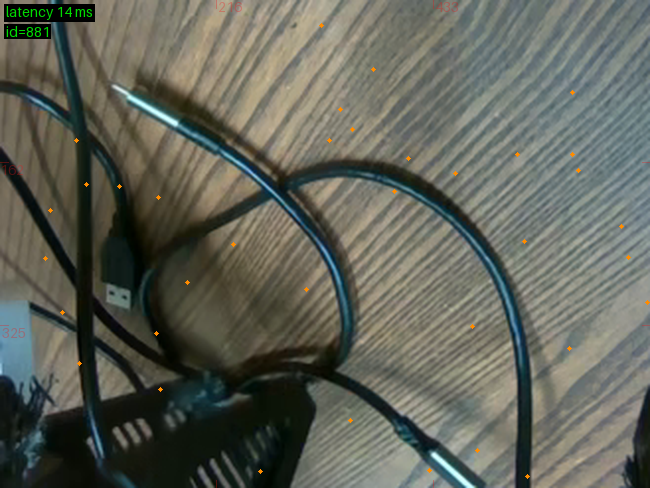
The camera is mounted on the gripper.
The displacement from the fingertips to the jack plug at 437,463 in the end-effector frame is 3.9 centimetres to the right, 15.0 centimetres down and 12.4 centimetres forward.
